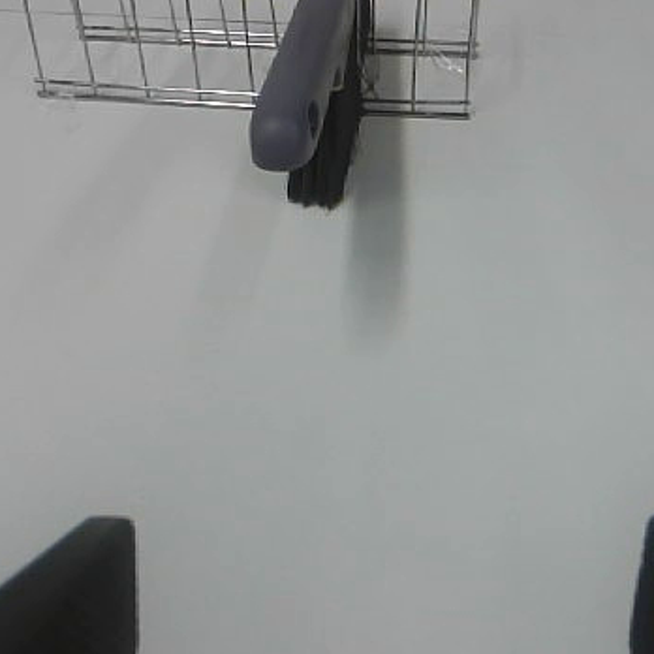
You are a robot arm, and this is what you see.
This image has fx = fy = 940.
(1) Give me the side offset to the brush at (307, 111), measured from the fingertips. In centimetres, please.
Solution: Approximately 2.8 cm to the left.
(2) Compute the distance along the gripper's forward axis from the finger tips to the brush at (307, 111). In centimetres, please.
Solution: About 32.1 cm.
